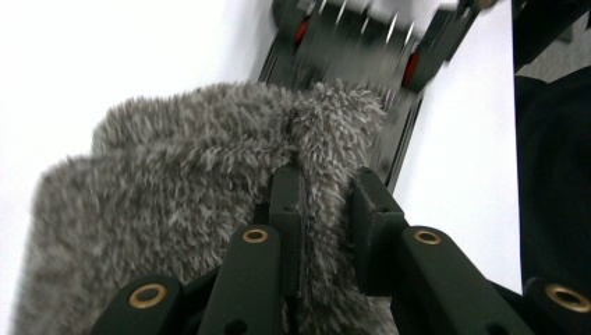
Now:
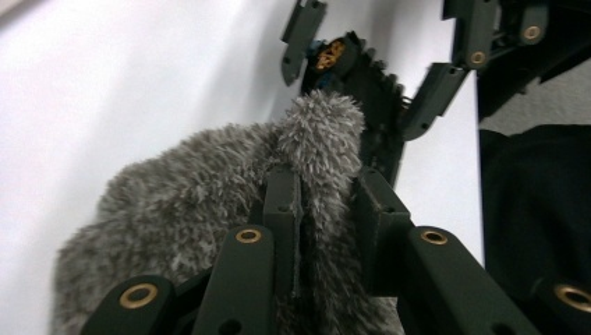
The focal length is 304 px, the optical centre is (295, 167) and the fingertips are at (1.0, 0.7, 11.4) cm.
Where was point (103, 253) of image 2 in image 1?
[93, 190]
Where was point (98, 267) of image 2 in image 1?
[84, 203]
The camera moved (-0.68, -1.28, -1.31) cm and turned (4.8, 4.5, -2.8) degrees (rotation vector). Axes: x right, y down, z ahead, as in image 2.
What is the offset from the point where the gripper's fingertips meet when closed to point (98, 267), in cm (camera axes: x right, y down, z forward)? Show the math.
Same point in image 1: (84, 203)
Lens distortion: small
Without the rotation = (84, 203) rotated by (-4.8, -4.5, 2.8) degrees = (41, 220)
Parallax in x = 41 − 98 = -57 px
Pixels from centre = 41 − 295 = -254 px
Depth = (focal length × move right − pixels from centre × move ahead) ÷ parallax = (304 × (-0.68) − (-254) × (-1.31)) ÷ (-57) = (-206.72 − 332.74) ÷ (-57) = -539.46 ÷ (-57) = 9.5 cm
Right of the camera = (x − centre x) × depth ÷ focal length = (98 − 295) × 9.5 ÷ 304 = -6.2 cm
Down from the camera = (y − centre y) × depth ÷ focal length = (267 − 167) × 9.5 ÷ 304 = 3.1 cm
Offset = (right, down, depth) − fingertips = (-6.2, 3.1, 9.5) − (1.0, 0.7, 11.4) = (-7.2, 2.4, -1.9) cm
Is that point where the fingertips would close? no
